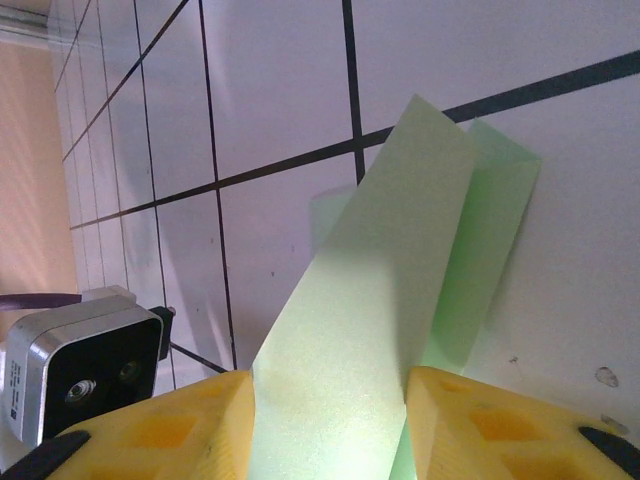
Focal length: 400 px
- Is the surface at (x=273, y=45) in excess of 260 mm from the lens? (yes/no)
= No.
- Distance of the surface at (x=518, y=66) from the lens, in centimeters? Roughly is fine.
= 8
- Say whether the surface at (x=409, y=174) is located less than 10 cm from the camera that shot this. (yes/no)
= Yes.
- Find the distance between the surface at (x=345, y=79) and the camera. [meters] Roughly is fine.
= 0.12
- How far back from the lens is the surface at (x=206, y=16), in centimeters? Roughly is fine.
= 19
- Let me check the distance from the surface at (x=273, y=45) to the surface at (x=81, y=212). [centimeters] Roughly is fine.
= 46
